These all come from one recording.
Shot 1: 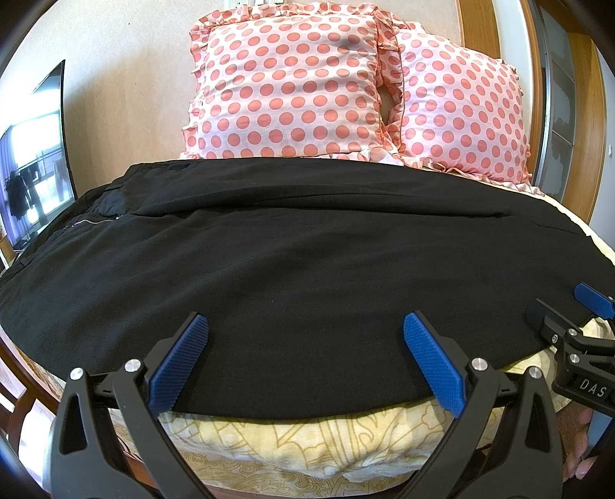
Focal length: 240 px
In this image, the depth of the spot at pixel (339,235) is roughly 18 centimetres.
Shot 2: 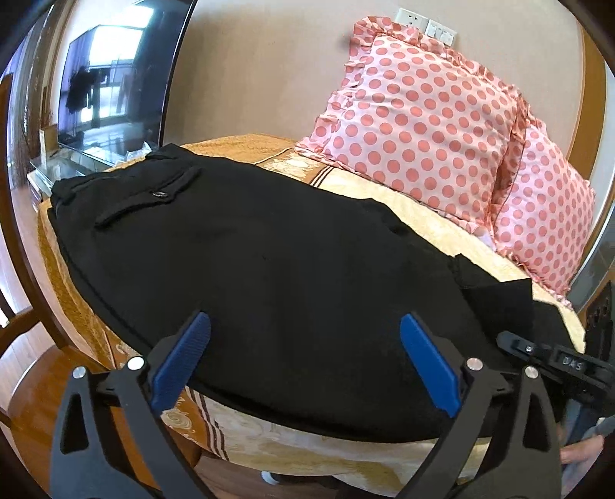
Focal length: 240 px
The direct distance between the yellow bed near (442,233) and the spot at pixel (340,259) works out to 28 centimetres.
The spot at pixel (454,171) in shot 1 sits 41 centimetres from the camera.
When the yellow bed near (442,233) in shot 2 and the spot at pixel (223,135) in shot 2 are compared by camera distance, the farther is the spot at pixel (223,135) in shot 2.
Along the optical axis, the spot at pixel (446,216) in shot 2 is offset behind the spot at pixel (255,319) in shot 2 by 33 centimetres.
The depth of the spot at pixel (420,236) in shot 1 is 18 centimetres.
